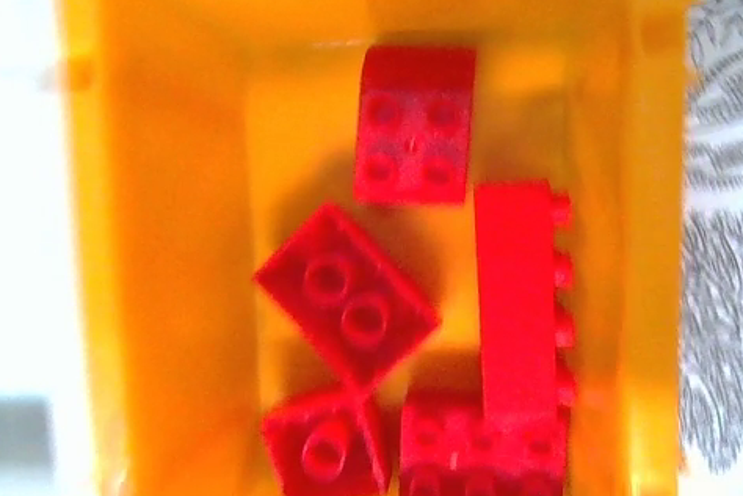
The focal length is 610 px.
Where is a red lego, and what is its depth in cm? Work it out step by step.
Location: (416, 102)
Opposite edges: (409, 201), (419, 48)
Apparent size = sqrt((419 - 409)^2 + (201 - 48)^2) = 153 px
True size: about 4.4 cm
Distance = focal length * true size / apparent size = 610 * 4.4 / 153 = 17.5 cm
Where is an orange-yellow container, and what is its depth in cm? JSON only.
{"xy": [217, 43], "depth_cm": 17.2}
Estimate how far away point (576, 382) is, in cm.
16.3
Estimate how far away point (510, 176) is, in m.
0.185
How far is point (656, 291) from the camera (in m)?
0.113
